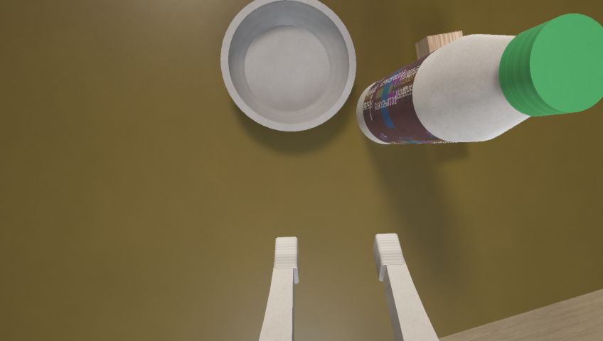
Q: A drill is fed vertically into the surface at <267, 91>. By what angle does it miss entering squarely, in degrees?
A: 0 degrees
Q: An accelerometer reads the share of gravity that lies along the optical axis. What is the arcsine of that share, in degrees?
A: 81 degrees
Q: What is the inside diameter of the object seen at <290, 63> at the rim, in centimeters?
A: 8 centimeters
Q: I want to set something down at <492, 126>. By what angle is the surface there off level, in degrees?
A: 70 degrees
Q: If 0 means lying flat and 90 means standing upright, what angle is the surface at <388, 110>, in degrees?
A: 90 degrees
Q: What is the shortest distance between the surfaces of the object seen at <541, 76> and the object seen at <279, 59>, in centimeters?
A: 1 centimeter
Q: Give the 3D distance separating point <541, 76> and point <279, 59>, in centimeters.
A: 16 centimeters
